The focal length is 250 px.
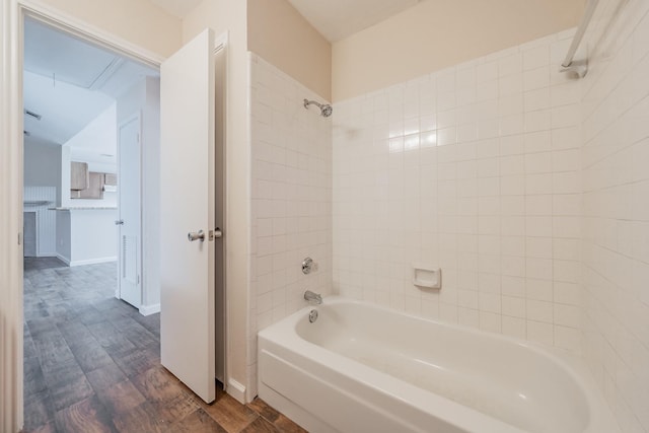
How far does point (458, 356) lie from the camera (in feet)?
4.80

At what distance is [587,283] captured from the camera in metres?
1.13

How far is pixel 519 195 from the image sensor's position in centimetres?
133

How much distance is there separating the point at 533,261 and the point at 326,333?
52.2 inches

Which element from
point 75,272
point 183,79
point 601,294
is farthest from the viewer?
point 75,272

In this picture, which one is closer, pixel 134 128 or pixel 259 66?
pixel 259 66

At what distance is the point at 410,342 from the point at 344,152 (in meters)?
1.44

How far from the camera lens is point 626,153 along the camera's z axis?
2.67ft

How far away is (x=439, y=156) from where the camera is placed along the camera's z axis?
1554mm

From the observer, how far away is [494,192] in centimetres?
139

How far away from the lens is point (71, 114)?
361 centimetres

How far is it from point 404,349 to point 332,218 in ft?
3.48

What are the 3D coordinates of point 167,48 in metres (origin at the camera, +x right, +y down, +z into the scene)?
(-1.05, -1.13, 1.65)

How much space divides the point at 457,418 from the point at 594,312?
788 mm

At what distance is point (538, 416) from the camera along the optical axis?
116 cm

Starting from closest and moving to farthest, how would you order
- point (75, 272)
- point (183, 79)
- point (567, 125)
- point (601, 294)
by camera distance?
point (601, 294), point (567, 125), point (183, 79), point (75, 272)

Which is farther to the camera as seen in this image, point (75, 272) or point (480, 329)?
point (75, 272)

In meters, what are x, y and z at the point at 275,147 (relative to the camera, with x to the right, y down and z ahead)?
(-0.30, -0.42, 1.51)

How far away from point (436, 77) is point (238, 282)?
175cm

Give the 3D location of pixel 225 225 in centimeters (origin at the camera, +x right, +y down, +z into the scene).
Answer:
(-59, 5, 147)

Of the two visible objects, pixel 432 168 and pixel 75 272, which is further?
pixel 75 272

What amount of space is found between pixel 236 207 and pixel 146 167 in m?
1.76

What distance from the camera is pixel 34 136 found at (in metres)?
4.96
